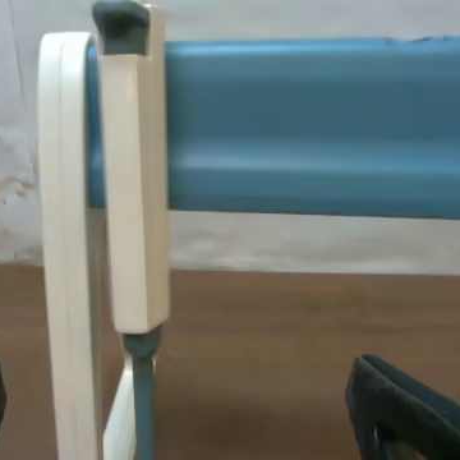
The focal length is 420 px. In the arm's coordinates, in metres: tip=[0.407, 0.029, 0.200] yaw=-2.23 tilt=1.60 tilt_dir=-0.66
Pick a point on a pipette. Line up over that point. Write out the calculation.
Pipette: pixel (137, 192)
Where the gripper would land: below the picture
Error right in the picture ≈ -0.015 m
Error up in the picture ≈ 0.070 m
Picture right, in the arm's axes = (cos(yaw), sin(yaw)) = (cos(-2.23), sin(-2.23)) = (-0.612, -0.790)
Picture up, in the arm's axes = (-sin(yaw), cos(yaw)) = (0.790, -0.612)
Move = error right × picture right + error up × picture up = -0.015 × (-0.612, -0.790) + 0.070 × (0.790, -0.612) = (0.064, -0.031) m
New position = tip + move = (0.407, 0.029) + (0.064, -0.031) = (0.471, -0.002) m
Length of the move = √(0.064² + (-0.031)²) = 0.071 m
Lined up before the move (within 0.02 m)? 0.071 ≥ 0.02, so no
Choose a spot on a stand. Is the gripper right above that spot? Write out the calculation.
Stand: pixel (382, 129)
Where the gripper would land: below the picture
Error right in the picture ≈ 0.078 m
Error up in the picture ≈ 0.085 m
Picture right, in the arm's axes = (cos(yaw), sin(yaw)) = (cos(-2.23), sin(-2.23)) = (-0.612, -0.790)
Picture up, in the arm's axes = (-sin(yaw), cos(yaw)) = (0.790, -0.612)
Move = error right × picture right + error up × picture up = 0.078 × (-0.612, -0.790) + 0.085 × (0.790, -0.612) = (0.019, -0.114) m
New position = tip + move = (0.407, 0.029) + (0.019, -0.114) = (0.426, -0.085) m
Length of the move = √(0.019² + (-0.114)²) = 0.116 m
Lined up (within 0.02 m)? 0.116 ≥ 0.02, so no
